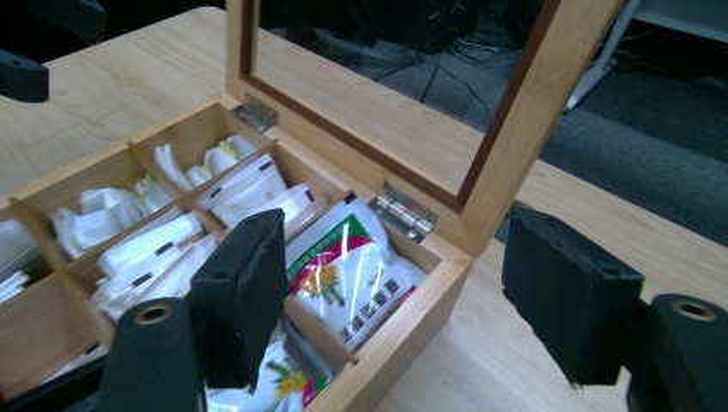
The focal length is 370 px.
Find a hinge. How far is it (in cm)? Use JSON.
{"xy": [397, 210], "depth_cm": 21.3}
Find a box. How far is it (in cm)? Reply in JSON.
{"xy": [354, 139], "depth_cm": 23.0}
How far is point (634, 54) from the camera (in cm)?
168.6
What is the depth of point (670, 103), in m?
1.507
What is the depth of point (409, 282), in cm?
20.1
